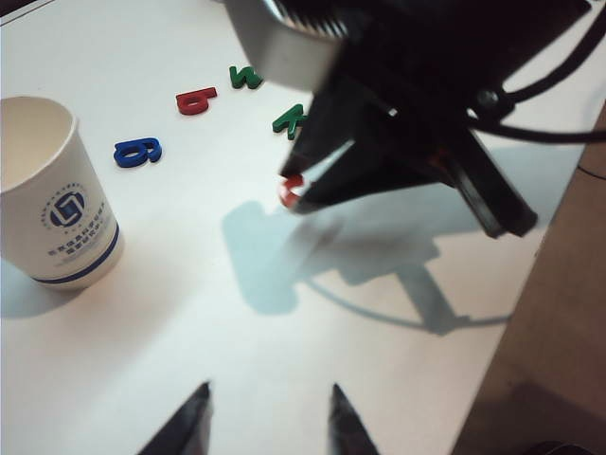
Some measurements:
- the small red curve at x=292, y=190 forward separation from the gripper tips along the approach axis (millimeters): 159
